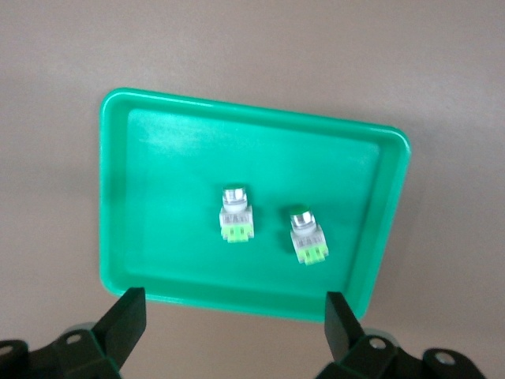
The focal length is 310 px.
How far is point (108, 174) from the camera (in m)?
0.344
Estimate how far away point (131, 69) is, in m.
0.330
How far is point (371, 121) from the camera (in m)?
0.348
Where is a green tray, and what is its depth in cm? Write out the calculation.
Location: (172, 149)
Edge pixels: (100, 188), (389, 230)
Span in pixels = √((389 − 100)² + (230 − 188)²) = 292 px
True span ≈ 33.8 cm
Depth = focal length × true span ÷ span in pixels = 310 × 33.8 ÷ 292 = 35.9 cm
